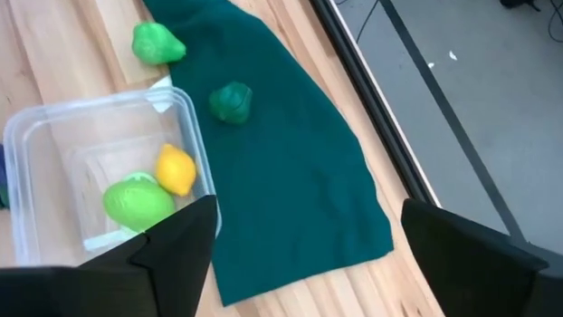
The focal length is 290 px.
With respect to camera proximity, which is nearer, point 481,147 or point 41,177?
point 41,177

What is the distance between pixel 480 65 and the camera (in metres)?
1.671

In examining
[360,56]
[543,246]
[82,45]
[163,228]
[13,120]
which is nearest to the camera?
[163,228]

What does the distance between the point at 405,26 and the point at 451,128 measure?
610 millimetres

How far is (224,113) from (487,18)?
2.103 meters

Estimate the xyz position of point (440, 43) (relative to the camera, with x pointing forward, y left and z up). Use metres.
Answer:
(1.648, -0.890, 0.646)

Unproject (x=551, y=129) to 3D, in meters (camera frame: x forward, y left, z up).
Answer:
(1.672, -1.536, 0.167)

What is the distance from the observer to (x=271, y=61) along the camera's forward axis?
0.390m

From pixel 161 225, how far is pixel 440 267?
0.082 meters

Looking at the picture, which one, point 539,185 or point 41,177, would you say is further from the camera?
point 539,185

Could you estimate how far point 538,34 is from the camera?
184.2cm

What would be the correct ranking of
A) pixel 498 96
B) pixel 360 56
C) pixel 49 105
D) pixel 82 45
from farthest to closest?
pixel 498 96, pixel 360 56, pixel 82 45, pixel 49 105

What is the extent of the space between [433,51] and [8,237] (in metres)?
1.856

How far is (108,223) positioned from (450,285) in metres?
0.339

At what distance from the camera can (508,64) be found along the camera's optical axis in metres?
1.722

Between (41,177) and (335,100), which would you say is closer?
(41,177)

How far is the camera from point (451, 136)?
1.511 metres

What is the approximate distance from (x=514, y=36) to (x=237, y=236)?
2.230 meters

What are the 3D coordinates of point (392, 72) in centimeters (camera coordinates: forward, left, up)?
(152.6, -57.3, 44.7)

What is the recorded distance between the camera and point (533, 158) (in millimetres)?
1590

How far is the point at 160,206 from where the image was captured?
11.90 inches

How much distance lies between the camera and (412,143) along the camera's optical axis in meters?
1.452

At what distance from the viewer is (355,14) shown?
1561 millimetres
